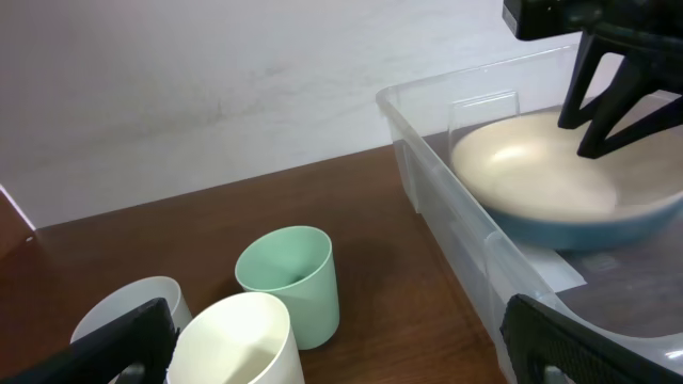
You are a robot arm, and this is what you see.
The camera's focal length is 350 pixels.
Operator: Hey, which is nearer the camera, point (104, 287) or point (602, 244)?
Robot: Point (602, 244).
Operator: Point (564, 32) closer than 13 cm to the lens? Yes or no?
Robot: No.
Operator: Depth reading at point (294, 321)?
Robot: Depth: 26.6 cm.
Operator: I want the one farther from the camera, point (663, 121) or point (525, 358).
Robot: Point (663, 121) is more distant.
Operator: Along the viewing direction, how far away is point (537, 148)?
Robot: Looks like 40.7 cm.
